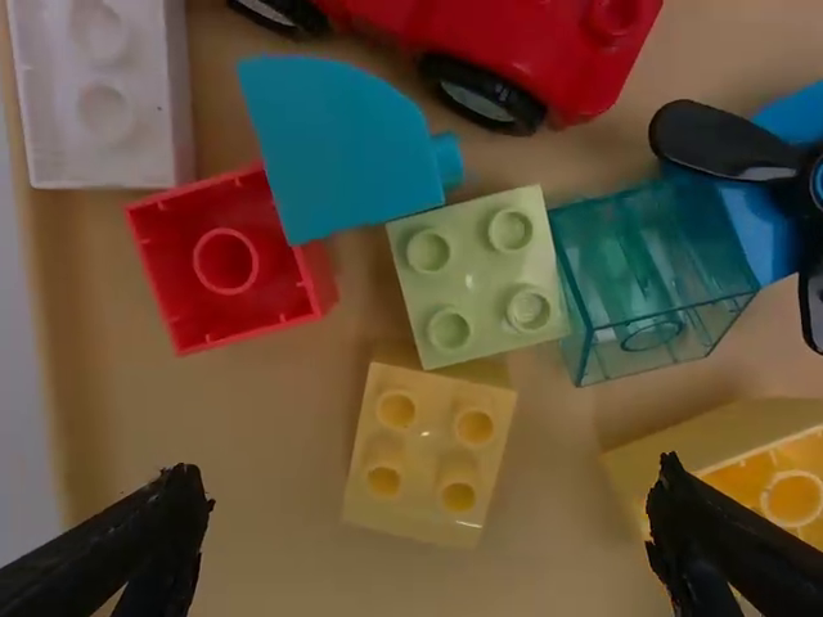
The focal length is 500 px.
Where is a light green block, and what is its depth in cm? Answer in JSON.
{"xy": [479, 277], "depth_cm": 10.2}
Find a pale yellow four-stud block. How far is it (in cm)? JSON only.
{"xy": [430, 450], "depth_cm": 11.0}
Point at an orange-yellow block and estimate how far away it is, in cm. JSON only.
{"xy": [759, 468], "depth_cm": 10.5}
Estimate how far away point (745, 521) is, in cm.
7.0
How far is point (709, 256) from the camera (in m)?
0.102
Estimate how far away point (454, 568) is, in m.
0.136
